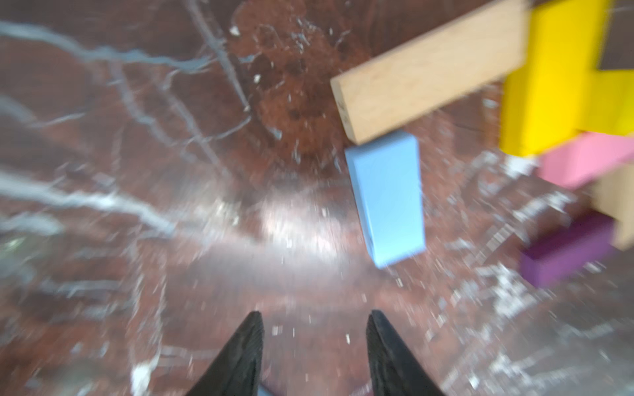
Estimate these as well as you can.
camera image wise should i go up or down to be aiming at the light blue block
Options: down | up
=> up
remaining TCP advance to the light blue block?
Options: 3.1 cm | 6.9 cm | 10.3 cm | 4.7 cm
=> 3.1 cm
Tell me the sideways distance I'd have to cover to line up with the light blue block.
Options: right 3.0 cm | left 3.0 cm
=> right 3.0 cm
